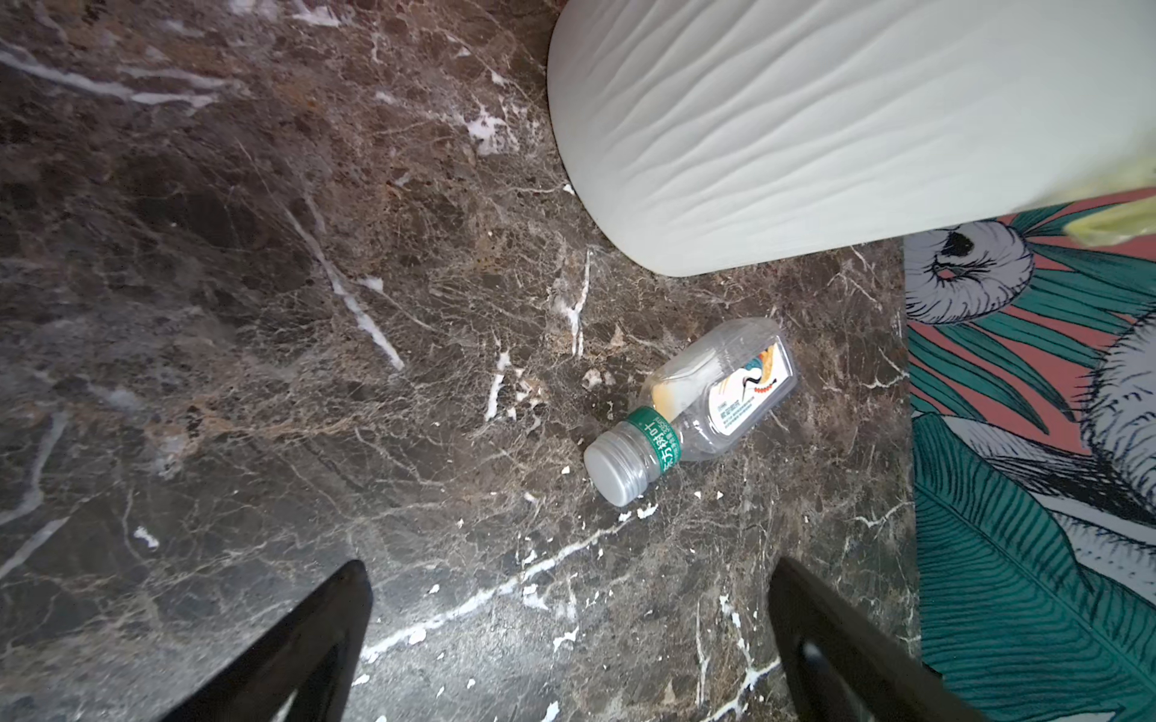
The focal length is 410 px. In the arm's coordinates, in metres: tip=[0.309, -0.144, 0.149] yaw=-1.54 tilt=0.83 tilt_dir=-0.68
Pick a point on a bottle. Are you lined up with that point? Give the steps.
Bottle: pixel (700, 402)
Spot straight below the gripper: (405, 488)
Offset right in the picture ≈ 0.163 m
Offset up in the picture ≈ 0.039 m
Picture right, in the arm's axes = (cos(yaw), sin(yaw)) = (cos(-1.54), sin(-1.54)) = (0.031, -1.000)
Picture up, in the arm's axes = (-sin(yaw), cos(yaw)) = (1.000, 0.031)
Move = offset right * picture right + offset up * picture up = 0.163 * (0.031, -1.000) + 0.039 * (1.000, 0.031) = (0.044, -0.162) m
Goal = tip + move = (0.309, -0.144) + (0.044, -0.162) = (0.353, -0.306) m
Length of the move = sqrt(0.044^2 + (-0.162)^2) = 0.168 m
Lined up (within 0.02 m)? 0.168 >= 0.02, so no
